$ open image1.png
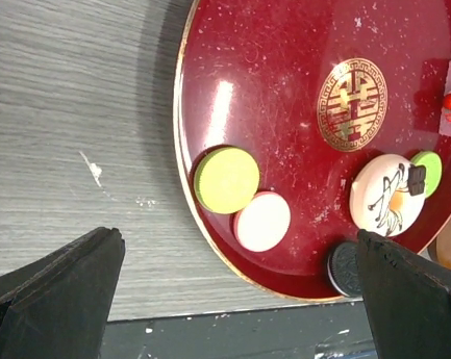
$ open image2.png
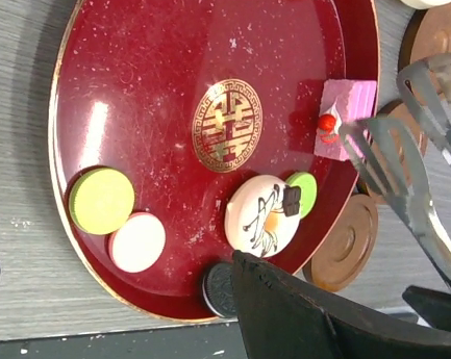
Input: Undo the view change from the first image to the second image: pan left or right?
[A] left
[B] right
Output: [A] left
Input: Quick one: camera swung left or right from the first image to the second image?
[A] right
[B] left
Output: [A] right
